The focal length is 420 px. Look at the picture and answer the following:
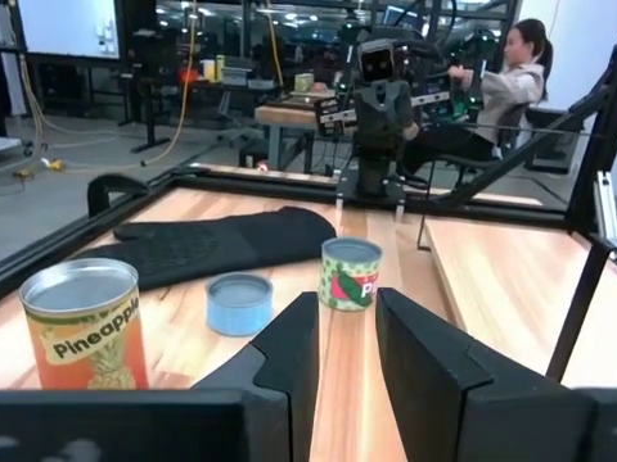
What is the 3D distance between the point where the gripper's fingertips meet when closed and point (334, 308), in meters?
0.339

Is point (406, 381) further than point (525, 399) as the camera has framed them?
Yes

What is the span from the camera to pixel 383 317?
0.094 meters

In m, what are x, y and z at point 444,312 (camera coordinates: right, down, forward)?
(0.147, 0.089, 0.451)

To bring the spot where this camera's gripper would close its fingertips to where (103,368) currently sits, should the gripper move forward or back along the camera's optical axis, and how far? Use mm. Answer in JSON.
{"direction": "forward", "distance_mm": 144}

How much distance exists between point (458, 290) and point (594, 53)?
13.668 ft

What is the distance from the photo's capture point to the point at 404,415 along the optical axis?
8.3 cm

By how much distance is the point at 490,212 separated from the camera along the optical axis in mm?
750

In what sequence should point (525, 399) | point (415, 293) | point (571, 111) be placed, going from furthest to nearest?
point (571, 111)
point (415, 293)
point (525, 399)

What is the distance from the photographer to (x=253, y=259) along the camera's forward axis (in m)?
0.504

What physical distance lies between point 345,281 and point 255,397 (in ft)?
1.298

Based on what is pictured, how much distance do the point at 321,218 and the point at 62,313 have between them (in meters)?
0.436

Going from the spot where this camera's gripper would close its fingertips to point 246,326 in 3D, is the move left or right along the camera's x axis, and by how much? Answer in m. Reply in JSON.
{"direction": "left", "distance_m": 0.068}

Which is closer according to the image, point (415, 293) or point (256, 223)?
point (415, 293)

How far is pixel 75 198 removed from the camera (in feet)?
9.733

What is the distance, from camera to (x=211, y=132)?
4.273m

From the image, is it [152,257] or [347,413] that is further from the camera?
[152,257]

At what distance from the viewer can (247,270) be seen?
0.505 m

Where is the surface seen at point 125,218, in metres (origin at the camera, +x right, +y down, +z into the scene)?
(-0.275, -0.018, 0.623)

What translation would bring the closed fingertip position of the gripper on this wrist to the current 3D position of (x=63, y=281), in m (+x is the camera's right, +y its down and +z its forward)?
(-0.162, 0.011, 0.147)

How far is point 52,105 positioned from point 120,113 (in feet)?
2.387

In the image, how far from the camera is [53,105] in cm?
451.5

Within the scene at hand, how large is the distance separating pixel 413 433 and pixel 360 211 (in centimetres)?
67.3

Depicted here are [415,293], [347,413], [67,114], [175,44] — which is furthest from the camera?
[67,114]

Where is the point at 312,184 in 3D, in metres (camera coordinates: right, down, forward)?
(0.009, -0.092, 0.820)

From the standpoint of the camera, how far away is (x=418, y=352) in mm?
73

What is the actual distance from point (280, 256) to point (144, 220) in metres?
0.247
